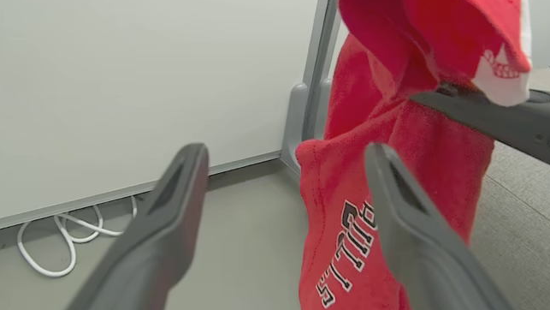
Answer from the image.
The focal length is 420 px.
Guess how far the point at (521, 170) is from the lens. Answer: approximately 46.0 cm
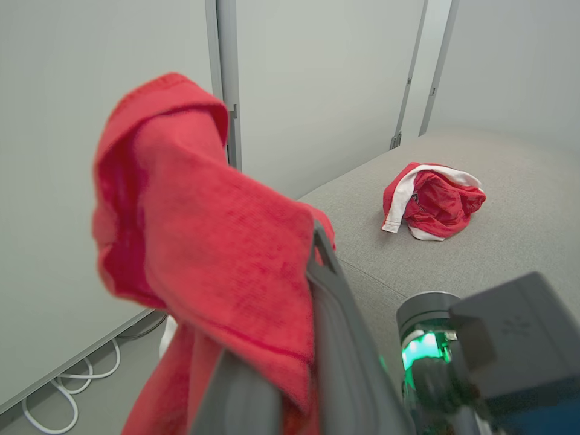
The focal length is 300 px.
Guess how far the seat near (523, 254) is from the lens. Answer: approximately 45.6 cm
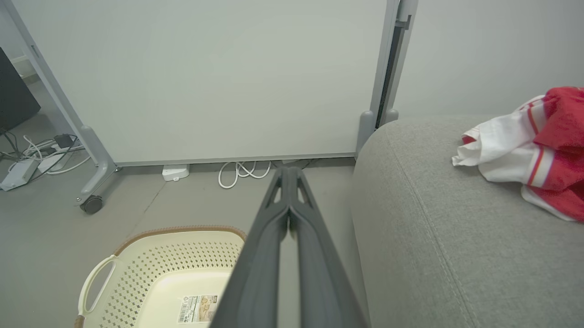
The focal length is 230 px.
Guess how far the point at (261, 43) is from the lens. Answer: approximately 57.7 cm
